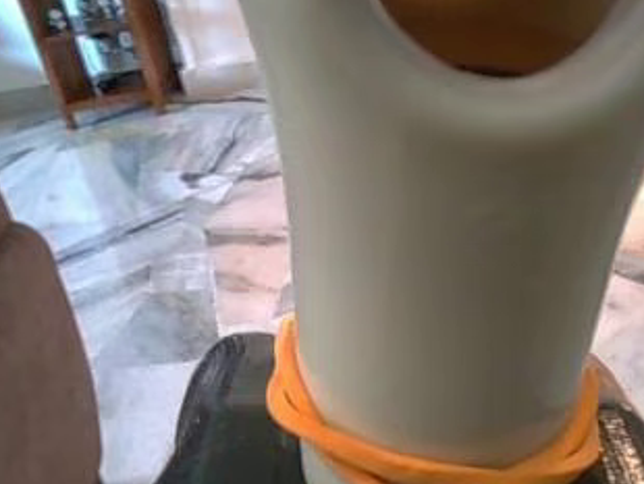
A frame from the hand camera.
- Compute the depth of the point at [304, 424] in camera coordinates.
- 6.3 centimeters or so.
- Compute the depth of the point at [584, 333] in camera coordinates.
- 6.3 centimeters or so.
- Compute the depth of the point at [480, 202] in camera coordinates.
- 6.8 centimeters or so.
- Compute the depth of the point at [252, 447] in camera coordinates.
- 7.3 centimeters or so.
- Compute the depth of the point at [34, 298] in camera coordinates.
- 93.8 centimeters or so.
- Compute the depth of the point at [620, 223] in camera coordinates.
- 6.8 centimeters or so.
